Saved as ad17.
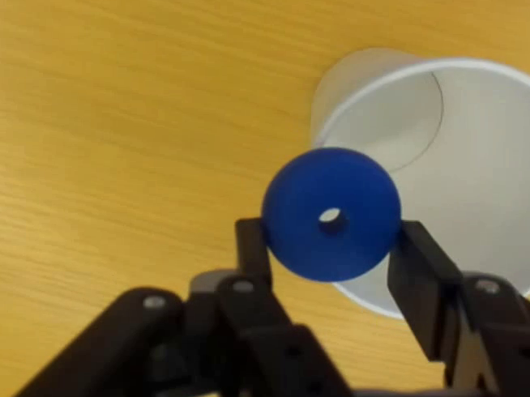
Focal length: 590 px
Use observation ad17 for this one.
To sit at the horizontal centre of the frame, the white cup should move left.
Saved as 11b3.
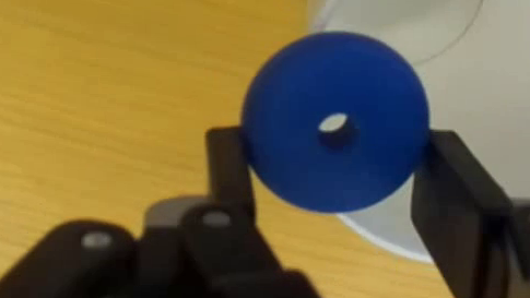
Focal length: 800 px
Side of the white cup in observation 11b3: right.
